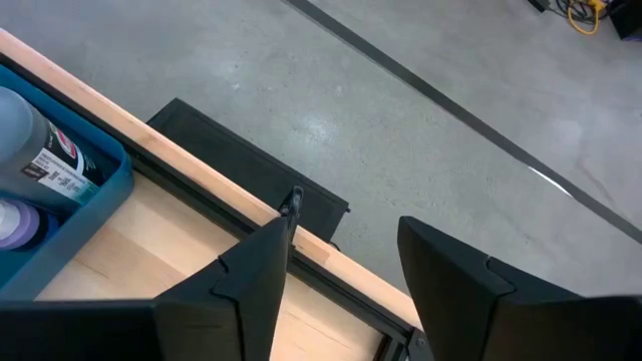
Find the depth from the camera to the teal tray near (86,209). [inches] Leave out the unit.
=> 9
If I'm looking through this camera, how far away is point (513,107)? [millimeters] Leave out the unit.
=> 1622
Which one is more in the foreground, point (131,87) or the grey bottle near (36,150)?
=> grey bottle near (36,150)
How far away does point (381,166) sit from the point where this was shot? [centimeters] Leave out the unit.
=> 134
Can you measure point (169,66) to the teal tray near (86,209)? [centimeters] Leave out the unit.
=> 118
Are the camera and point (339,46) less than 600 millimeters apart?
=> no
